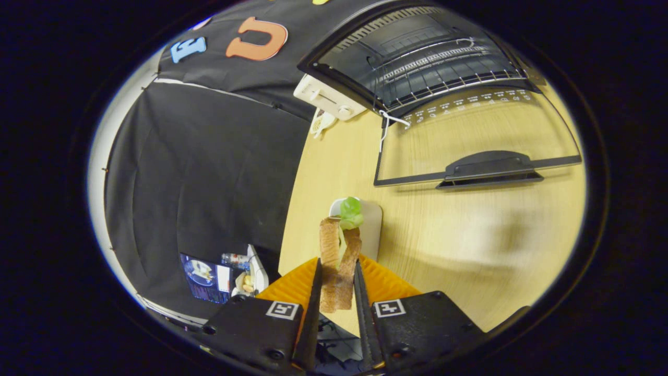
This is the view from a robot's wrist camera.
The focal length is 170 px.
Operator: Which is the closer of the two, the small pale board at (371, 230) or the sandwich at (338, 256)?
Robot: the sandwich
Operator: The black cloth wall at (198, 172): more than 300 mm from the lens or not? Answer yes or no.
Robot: yes
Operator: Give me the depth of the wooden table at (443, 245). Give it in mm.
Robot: 151 mm, roughly.
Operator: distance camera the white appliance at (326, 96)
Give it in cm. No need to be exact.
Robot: Roughly 29 cm.
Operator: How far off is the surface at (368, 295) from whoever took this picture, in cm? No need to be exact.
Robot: 8 cm, roughly.
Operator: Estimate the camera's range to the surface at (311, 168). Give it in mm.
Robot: Somewhere near 469 mm.
